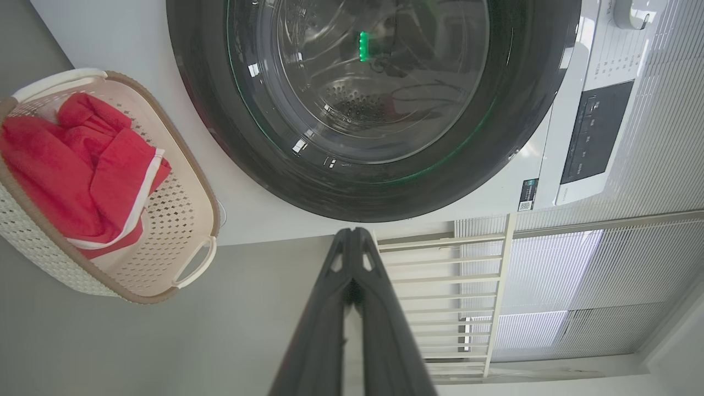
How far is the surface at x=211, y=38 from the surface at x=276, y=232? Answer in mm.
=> 327 mm
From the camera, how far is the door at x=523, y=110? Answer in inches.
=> 13.7 in
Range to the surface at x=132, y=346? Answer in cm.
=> 47.4 cm
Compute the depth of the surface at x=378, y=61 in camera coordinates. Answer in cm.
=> 40.5 cm
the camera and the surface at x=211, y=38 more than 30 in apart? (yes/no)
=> No
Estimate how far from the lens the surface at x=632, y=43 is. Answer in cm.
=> 33.4 cm
